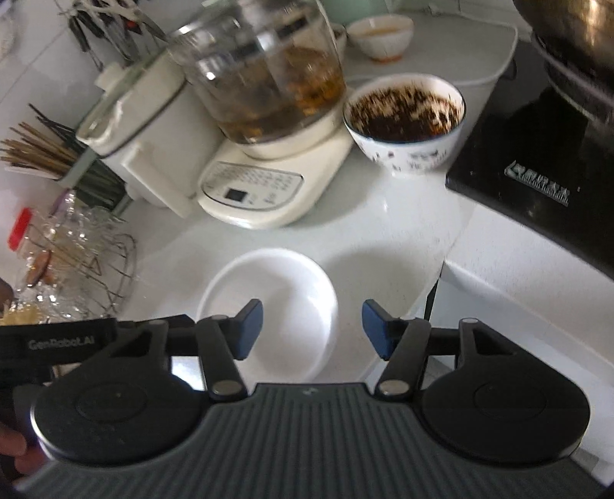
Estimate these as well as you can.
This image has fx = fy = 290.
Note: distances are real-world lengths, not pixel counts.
distance from the point at (298, 107) to the point at (376, 130) is roughly 3.7 in
Seen from the camera, the point at (376, 130) lies further off than the point at (476, 331) by about 8.5 in.
From where the picture was taken, the point at (284, 322) is about 9.6 in away.
